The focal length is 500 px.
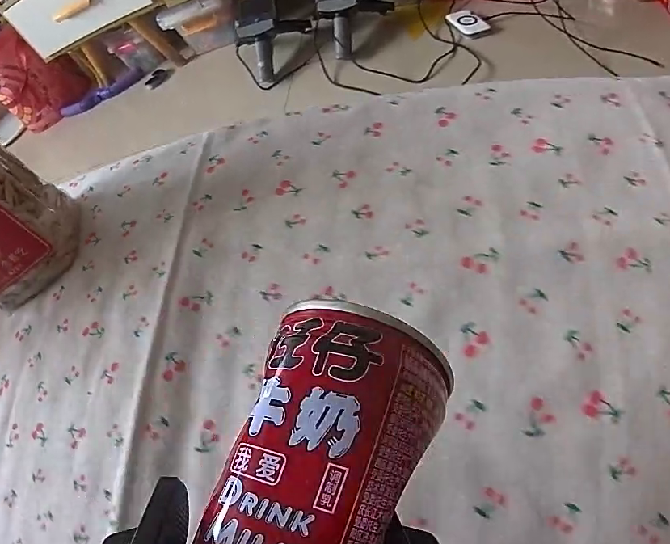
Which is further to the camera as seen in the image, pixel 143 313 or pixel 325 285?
pixel 143 313

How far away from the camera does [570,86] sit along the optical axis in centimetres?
28.5

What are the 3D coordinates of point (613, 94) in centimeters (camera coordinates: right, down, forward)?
(18.0, -12.1, 27.2)

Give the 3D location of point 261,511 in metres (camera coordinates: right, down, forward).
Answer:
(-0.013, 0.044, 0.083)

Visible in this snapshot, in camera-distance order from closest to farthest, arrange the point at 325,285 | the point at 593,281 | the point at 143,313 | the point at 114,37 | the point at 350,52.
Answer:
the point at 593,281, the point at 325,285, the point at 143,313, the point at 350,52, the point at 114,37

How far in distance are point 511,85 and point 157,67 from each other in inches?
44.94

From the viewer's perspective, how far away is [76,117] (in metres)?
1.249

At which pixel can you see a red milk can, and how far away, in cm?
(325, 491), 8.5 cm

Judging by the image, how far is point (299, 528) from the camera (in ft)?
0.264

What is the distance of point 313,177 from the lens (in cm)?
30.5

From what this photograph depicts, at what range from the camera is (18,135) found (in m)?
1.365

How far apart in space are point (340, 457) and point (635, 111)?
0.292 m

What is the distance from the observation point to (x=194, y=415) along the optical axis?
240mm

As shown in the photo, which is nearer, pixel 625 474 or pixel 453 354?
pixel 625 474

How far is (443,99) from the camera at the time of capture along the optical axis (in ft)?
1.018

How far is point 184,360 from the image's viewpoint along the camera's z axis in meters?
0.258

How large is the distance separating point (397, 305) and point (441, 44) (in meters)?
0.822

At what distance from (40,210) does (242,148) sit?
0.507 ft
